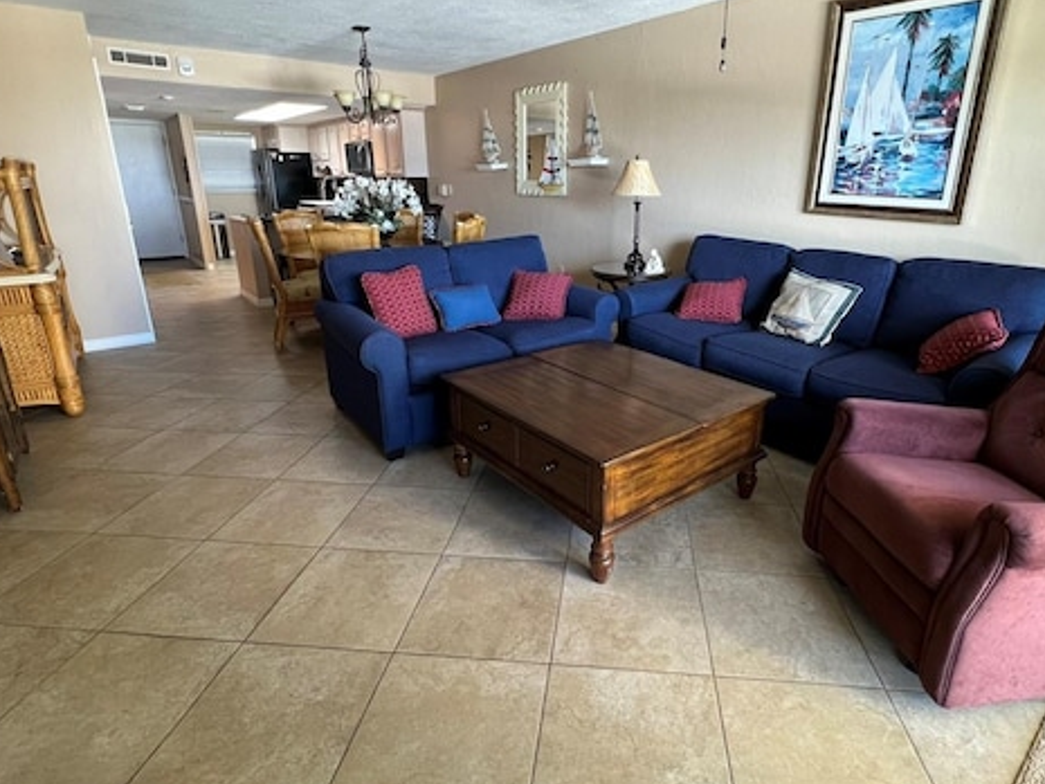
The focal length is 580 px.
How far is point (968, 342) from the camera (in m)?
2.46
